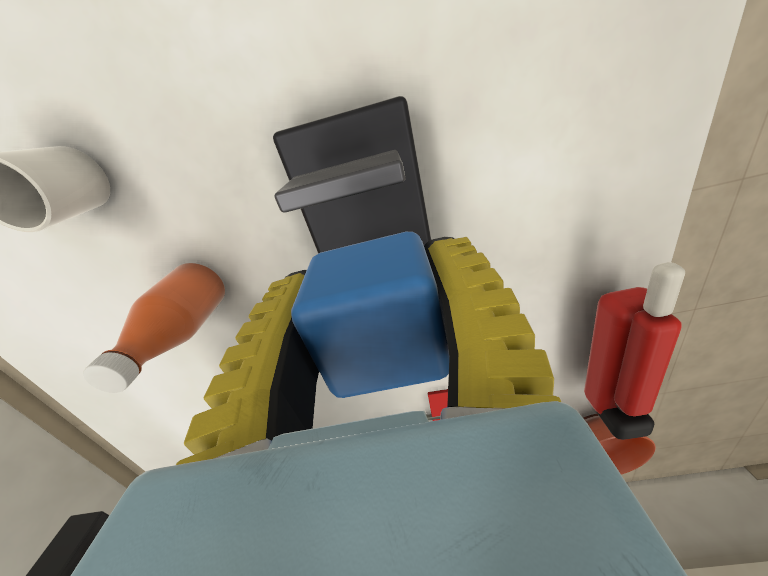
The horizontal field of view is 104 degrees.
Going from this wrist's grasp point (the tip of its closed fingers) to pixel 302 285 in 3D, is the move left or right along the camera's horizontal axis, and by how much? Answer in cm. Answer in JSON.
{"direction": "left", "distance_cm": 2.6}

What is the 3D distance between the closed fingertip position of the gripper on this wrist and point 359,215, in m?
0.169

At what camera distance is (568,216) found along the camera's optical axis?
35.1 cm

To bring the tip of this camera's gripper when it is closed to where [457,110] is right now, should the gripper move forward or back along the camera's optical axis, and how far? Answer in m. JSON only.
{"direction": "forward", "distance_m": 0.153}

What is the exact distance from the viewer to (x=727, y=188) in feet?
3.611

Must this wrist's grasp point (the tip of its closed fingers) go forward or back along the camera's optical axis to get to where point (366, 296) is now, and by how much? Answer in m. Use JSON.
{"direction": "back", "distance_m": 0.042}

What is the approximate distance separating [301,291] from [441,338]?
0.176 feet

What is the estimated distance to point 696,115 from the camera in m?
0.299

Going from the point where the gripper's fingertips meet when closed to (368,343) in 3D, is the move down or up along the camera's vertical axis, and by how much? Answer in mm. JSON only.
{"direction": "down", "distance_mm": 20}

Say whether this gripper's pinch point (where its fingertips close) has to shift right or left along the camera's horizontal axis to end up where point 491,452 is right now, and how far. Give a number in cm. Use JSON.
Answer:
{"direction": "right", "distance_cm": 2.0}

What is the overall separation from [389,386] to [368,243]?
0.060 meters

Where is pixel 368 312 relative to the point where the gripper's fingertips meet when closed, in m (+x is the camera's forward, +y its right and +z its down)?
(-0.041, -0.001, 0.009)

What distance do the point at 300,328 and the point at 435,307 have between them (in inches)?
1.84

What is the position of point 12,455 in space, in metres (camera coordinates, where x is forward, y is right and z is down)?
(1.502, -1.864, 0.840)

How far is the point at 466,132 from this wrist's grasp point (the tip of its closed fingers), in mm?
243

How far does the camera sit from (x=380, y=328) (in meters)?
0.103

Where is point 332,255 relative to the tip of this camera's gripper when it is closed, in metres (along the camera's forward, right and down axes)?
(-0.012, -0.018, -0.013)

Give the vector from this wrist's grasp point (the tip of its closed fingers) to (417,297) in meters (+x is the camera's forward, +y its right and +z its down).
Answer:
(-0.044, 0.015, 0.004)

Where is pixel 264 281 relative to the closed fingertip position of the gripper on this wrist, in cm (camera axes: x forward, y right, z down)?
(25.1, -15.2, -0.8)

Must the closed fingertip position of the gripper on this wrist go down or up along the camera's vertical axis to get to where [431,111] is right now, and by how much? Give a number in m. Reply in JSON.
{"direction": "up", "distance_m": 0.172}
